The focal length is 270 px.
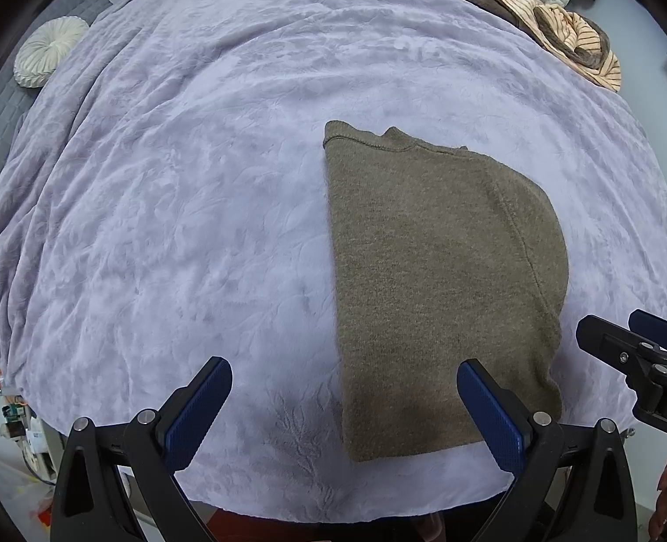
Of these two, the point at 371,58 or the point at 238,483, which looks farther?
the point at 371,58

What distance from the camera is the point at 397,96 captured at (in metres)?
0.282

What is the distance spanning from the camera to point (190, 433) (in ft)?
0.218

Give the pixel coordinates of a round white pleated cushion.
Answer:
(49, 52)

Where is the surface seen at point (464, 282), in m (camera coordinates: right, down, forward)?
(0.101, 0.008, 0.191)

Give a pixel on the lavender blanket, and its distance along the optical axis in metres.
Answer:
(187, 227), 0.263 metres

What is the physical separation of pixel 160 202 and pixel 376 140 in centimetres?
26.3

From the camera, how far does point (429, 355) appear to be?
0.600 ft

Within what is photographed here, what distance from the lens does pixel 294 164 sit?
0.272 m

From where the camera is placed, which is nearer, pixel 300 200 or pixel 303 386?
pixel 303 386

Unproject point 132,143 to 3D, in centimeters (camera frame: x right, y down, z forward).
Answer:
(-31.0, -19.8, 29.2)

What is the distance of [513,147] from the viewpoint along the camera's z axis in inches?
10.14

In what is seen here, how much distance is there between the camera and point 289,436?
20.7cm

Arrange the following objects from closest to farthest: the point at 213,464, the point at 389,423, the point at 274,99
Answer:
1. the point at 389,423
2. the point at 213,464
3. the point at 274,99

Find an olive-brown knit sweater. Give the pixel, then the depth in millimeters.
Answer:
(441, 280), 191 millimeters

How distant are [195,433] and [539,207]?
0.984ft

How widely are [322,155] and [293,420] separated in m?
0.266

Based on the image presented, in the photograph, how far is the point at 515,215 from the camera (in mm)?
198

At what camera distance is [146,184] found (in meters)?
0.282

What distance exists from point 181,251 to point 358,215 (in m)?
0.192
